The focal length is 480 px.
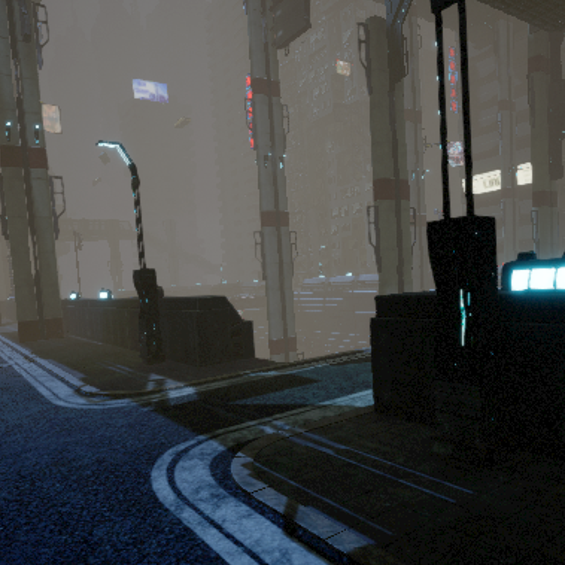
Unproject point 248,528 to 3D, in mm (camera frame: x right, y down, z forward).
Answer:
(-347, 2428, 4518)

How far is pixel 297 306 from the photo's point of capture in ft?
252

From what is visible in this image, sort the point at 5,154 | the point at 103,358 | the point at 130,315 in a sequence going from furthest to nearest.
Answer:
the point at 5,154, the point at 130,315, the point at 103,358

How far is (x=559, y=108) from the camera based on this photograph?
34.1 m

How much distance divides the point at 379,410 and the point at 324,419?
0.96 m

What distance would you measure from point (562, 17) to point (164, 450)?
1286 inches

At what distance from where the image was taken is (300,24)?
103 feet

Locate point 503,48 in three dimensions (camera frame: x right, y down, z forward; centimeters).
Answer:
(2232, -2365, 5203)

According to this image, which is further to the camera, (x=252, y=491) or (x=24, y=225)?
(x=24, y=225)

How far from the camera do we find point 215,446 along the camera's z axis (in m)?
6.90

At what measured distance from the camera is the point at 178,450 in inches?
267

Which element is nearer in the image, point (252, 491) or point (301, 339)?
point (252, 491)

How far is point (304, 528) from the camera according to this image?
4459 millimetres

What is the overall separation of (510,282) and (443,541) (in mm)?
3494

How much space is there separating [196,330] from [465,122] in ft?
31.0

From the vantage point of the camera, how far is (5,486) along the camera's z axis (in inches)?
227

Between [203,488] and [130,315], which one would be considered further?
[130,315]

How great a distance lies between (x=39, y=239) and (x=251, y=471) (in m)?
23.1

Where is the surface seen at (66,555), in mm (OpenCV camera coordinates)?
(-2013, 2543, 4152)

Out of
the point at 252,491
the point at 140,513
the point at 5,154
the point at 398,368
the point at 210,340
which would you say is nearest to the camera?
the point at 140,513

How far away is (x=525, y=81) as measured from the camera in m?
59.1

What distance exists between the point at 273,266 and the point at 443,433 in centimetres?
2783

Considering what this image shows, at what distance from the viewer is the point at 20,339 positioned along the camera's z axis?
23942mm
